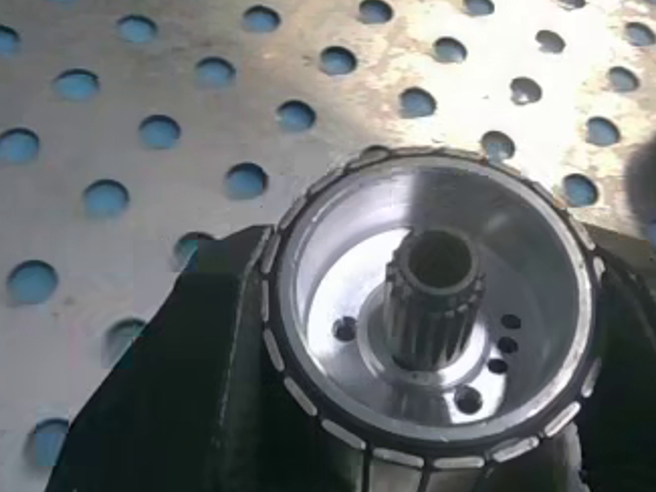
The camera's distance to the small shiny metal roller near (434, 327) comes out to 87 mm.
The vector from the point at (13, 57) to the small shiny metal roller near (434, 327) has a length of 84 mm.
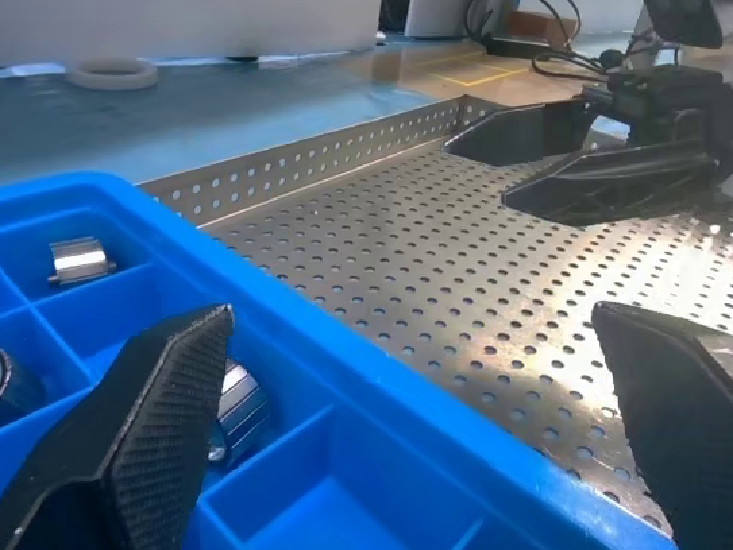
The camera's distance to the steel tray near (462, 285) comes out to 321 mm.
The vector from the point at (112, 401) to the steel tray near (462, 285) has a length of 270 mm.
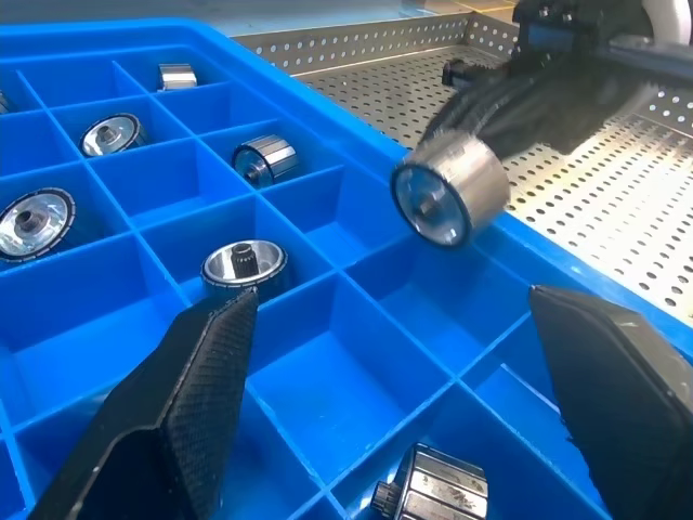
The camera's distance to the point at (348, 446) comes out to 146 mm.
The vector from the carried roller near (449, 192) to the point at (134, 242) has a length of 115 mm.
